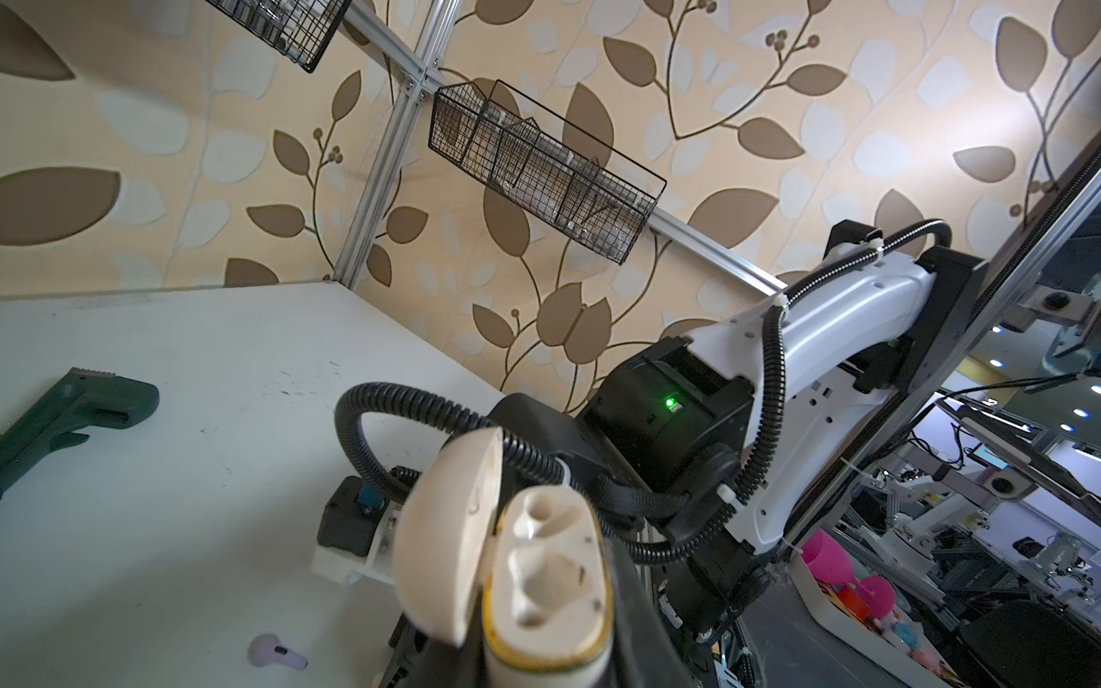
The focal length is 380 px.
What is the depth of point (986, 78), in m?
0.570
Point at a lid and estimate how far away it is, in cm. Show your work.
Location: (449, 509)
Edges: (398, 519), (486, 539)
Apparent span = √((486 - 398)² + (539 - 519)²) = 90 px
Real span ≈ 1.7 cm
Distance from the camera = focal length × real span / apparent span = 380 × 1.7 / 90 = 7.2 cm
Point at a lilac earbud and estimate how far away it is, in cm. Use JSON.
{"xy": [265, 648], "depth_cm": 25.0}
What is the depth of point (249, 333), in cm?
50.7
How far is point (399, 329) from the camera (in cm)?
74.3
